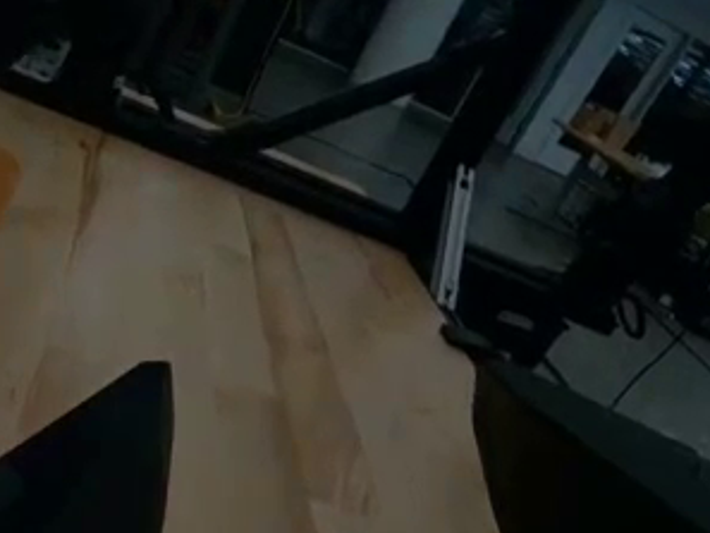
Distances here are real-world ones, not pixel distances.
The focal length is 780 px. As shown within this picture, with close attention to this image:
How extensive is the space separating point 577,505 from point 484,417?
0.025 meters

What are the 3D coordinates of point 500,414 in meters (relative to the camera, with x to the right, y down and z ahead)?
(0.018, 0.018, 0.099)

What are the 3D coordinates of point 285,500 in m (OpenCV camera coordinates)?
(-0.033, 0.110, 0.362)

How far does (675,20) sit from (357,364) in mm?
4582

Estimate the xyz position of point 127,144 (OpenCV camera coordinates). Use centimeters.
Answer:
(-20.6, -11.1, 68.3)

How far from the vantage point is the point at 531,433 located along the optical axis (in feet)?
0.298

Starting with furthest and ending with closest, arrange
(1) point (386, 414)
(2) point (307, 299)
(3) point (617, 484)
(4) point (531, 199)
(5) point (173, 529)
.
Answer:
(4) point (531, 199) > (2) point (307, 299) > (1) point (386, 414) > (5) point (173, 529) > (3) point (617, 484)

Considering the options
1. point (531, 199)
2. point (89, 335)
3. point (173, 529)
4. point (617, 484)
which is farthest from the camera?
point (531, 199)

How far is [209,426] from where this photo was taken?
0.379 m

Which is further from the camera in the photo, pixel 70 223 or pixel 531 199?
pixel 531 199

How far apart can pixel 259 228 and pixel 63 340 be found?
0.984ft

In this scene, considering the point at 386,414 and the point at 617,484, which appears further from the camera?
the point at 386,414

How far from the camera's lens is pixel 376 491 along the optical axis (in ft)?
1.334

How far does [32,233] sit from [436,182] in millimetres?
439

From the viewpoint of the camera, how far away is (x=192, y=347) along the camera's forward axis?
17.06 inches

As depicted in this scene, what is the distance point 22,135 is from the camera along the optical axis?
1.900 feet

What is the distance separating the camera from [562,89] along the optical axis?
179.84 inches

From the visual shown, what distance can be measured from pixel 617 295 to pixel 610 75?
399.3 cm

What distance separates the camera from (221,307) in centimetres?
49.5

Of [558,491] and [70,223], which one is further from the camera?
[70,223]

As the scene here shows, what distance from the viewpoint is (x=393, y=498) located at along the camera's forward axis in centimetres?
40.8

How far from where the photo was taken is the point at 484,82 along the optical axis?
0.729 metres

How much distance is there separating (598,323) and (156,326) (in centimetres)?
58.7
